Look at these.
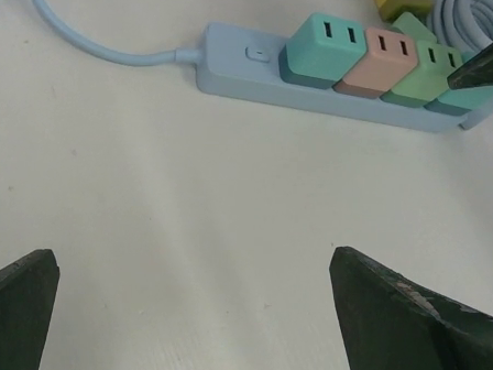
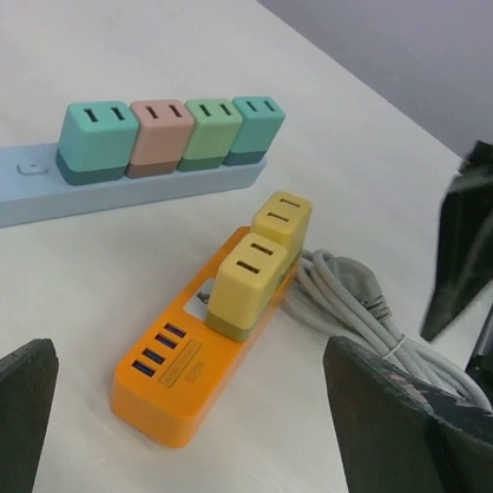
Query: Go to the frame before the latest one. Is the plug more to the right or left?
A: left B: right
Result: B: right
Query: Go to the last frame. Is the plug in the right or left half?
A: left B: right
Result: A: left
